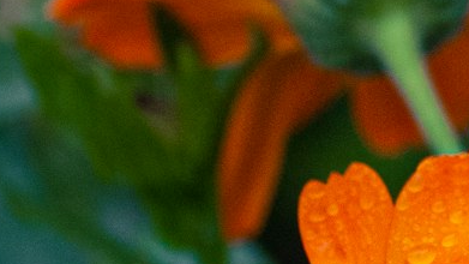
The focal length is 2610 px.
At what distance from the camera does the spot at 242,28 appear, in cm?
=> That's 24.6 cm.
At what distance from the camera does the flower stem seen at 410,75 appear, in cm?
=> That's 22.7 cm.
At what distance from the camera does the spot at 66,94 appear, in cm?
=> That's 22.6 cm.
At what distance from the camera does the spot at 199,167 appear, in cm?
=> That's 22.8 cm.
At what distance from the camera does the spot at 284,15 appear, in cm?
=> That's 23.9 cm.
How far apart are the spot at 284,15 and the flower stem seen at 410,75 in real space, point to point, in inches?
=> Roughly 0.7 in.
